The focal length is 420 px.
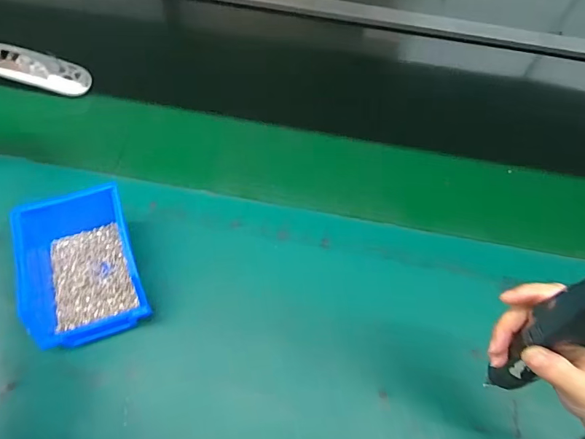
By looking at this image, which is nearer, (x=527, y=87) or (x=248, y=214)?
(x=248, y=214)

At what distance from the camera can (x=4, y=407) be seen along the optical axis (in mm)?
391

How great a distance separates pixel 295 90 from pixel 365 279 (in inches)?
29.07

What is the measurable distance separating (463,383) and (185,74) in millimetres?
978

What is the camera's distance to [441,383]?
18.11 inches

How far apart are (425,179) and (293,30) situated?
625 mm

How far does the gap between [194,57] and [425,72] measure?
0.59m

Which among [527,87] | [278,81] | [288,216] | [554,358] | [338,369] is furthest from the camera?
[278,81]

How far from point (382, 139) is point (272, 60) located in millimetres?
356

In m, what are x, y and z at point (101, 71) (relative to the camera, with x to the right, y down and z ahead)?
(-0.468, -0.361, 1.010)

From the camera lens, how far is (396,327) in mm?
474

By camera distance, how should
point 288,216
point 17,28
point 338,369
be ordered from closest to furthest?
point 338,369 → point 288,216 → point 17,28

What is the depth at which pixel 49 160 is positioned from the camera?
1.716 feet

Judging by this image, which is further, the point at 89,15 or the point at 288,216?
the point at 89,15

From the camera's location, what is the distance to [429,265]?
0.51 meters

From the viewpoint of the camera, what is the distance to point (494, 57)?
1364 millimetres

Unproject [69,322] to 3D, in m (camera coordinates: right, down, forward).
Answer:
(-0.225, 0.104, 0.416)

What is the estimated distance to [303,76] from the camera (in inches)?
42.28

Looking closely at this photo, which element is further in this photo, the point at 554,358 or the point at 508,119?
the point at 508,119

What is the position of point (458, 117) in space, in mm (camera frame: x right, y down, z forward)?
(325, -199, 828)

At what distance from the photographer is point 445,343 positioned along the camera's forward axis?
0.48 m

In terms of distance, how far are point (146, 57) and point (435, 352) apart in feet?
3.20

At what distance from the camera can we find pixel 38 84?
1.884 ft
